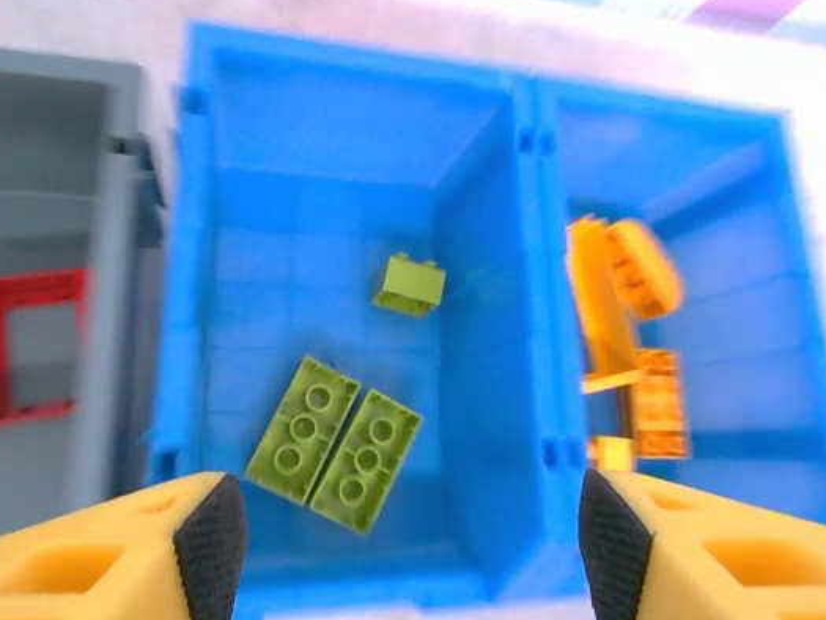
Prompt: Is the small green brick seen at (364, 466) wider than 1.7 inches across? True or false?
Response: false

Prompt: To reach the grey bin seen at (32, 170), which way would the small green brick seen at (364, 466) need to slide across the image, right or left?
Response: left

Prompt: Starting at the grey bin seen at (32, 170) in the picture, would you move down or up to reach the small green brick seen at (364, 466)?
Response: down

